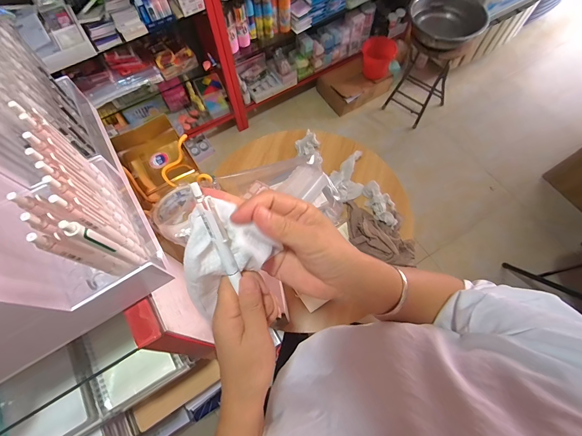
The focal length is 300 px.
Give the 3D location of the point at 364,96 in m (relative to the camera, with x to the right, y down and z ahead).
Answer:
(0.405, -0.678, 1.660)

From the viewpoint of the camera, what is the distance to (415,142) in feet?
5.526

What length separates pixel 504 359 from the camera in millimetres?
234

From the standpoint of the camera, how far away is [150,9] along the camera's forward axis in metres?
1.024

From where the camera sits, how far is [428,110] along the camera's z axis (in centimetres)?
178.6

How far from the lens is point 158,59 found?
1.226 meters

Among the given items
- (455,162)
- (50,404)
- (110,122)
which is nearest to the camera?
(50,404)

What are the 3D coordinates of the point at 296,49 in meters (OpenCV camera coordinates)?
(0.026, -0.876, 1.555)

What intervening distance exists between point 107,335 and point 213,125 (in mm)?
1377

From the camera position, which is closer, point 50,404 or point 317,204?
point 50,404

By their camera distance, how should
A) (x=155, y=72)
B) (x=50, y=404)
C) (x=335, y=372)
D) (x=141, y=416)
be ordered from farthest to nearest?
(x=155, y=72) → (x=141, y=416) → (x=50, y=404) → (x=335, y=372)

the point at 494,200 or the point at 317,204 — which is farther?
the point at 494,200

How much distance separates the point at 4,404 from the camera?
0.424m

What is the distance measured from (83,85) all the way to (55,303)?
1227 mm

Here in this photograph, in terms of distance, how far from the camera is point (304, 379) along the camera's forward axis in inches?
14.20

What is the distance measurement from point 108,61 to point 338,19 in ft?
3.601

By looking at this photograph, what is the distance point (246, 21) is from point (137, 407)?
1.411 m

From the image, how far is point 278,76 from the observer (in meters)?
1.582

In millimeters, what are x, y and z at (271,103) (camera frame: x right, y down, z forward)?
(-119, -691, 1802)

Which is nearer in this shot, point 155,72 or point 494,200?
point 155,72

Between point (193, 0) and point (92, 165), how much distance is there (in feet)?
3.390

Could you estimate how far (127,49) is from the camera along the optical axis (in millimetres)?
1193

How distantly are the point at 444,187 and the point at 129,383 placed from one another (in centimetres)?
164.3
